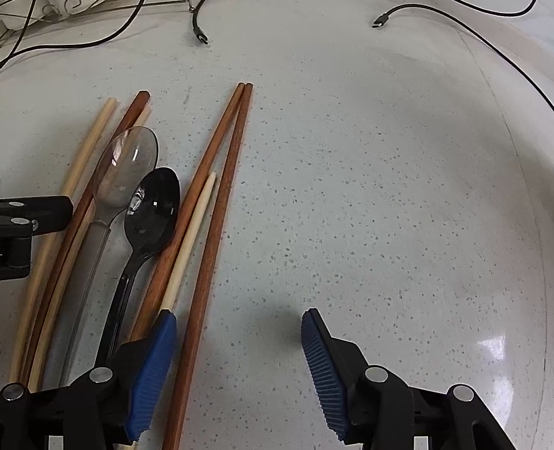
**Question:** Find the distance between the spot at pixel 189,410 and the spot at pixel 41,131. Use inches. A rough figure will do. Digits only.
**Answer:** 8

**Question:** depth check: the spot at pixel 460,82 vs the spot at pixel 189,410, which is farther
**Answer:** spot at pixel 460,82

**Question:** When you look at this picture and think about how far things are from the camera, which would you say is nearer, the spot at pixel 204,96 or the spot at pixel 98,285?
**Answer:** spot at pixel 98,285

**Question:** Would you say the spot at pixel 106,375 is behind the spot at pixel 406,130, depth-wise, from the camera's view?
**Answer:** No

**Question:** Tell me the distance between the camera and the spot at pixel 41,131. Use inches. A rough figure will do. Digits only.
**Answer:** 7

**Question:** From the spot at pixel 106,375, how far is the spot at pixel 98,285? Use inches. A rough figure will do. Digits only.
**Answer:** 3

